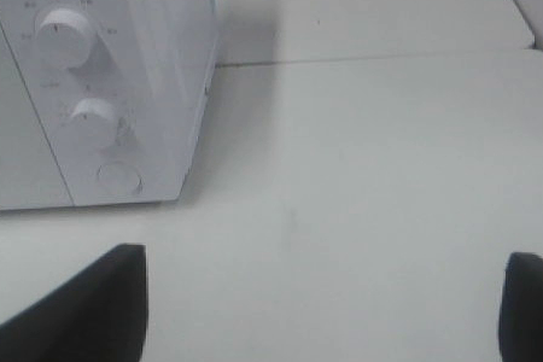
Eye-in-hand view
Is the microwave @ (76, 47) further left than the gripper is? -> yep
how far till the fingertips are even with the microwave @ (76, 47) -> ~0.319 m
